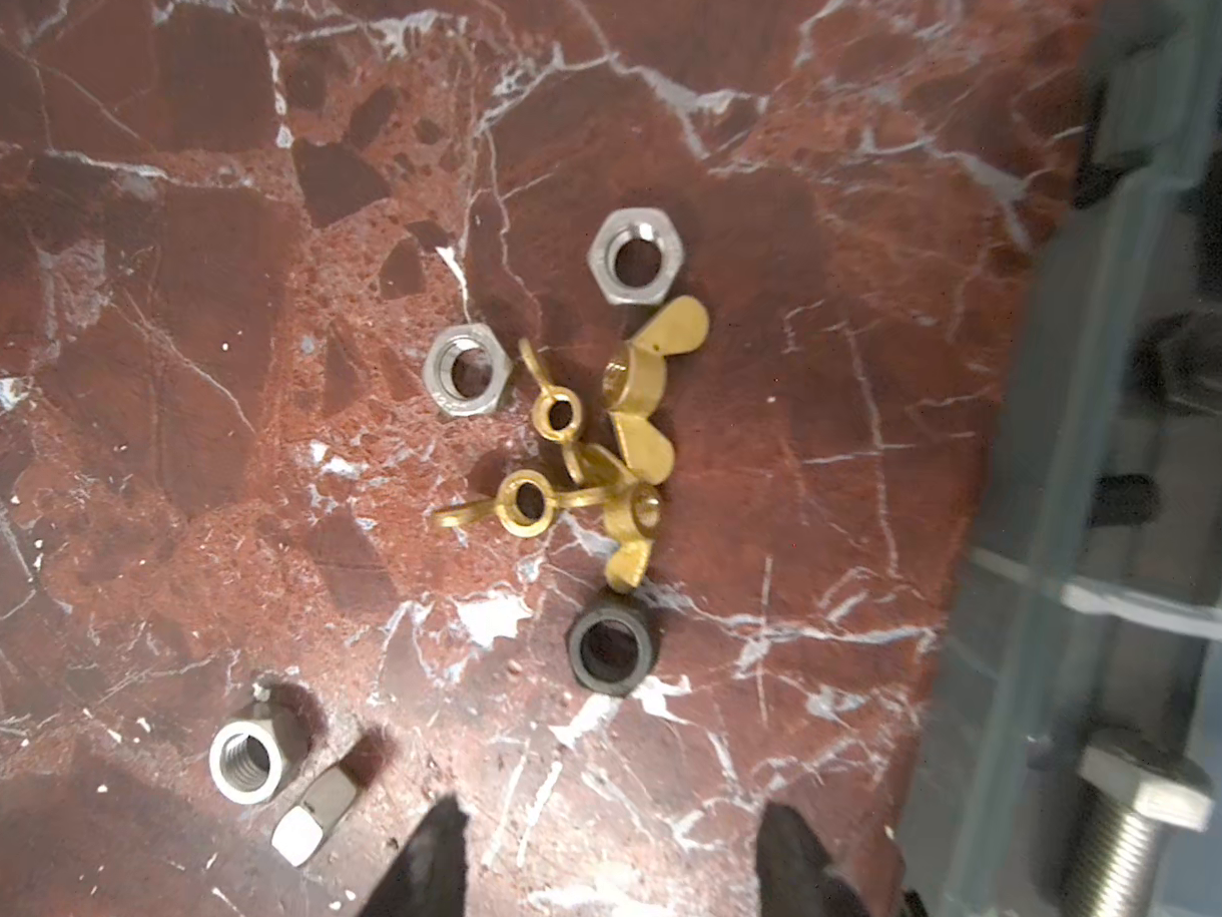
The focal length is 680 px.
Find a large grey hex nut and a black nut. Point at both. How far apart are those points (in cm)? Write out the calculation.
Large grey hex nut: at (631, 224), depth ≈ 18.3 cm
Black nut: at (611, 637), depth ≈ 19.4 cm
Gap in the image plane ≈ 10.6 cm
Depth gap = 19.4 - 18.3 = 1.1 cm
Total distance = √(gap in the image plane² + depth gap²) = √(10.6² + 1.1²) = 10.7 cm
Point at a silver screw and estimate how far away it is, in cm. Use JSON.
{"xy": [1152, 788], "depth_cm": 15.7}
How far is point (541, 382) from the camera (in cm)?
18.5
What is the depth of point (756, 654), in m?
0.19
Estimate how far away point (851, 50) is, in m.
0.18
